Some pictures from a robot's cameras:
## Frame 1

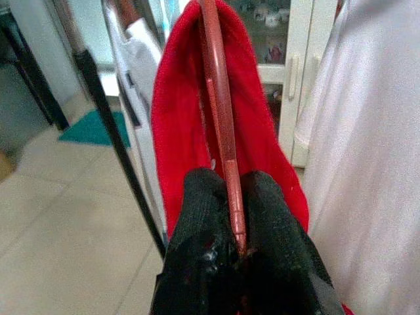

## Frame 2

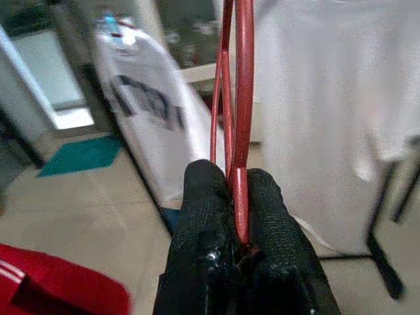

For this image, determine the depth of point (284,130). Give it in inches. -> 26.8
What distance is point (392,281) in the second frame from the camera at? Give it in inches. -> 31.6
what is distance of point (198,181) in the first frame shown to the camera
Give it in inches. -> 3.2
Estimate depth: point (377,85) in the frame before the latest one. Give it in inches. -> 11.3
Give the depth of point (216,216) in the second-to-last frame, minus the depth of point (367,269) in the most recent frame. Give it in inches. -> -30.6
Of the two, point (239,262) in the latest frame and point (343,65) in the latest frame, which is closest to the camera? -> point (239,262) in the latest frame
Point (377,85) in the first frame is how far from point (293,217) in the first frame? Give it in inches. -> 11.3
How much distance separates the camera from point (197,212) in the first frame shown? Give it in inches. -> 2.6
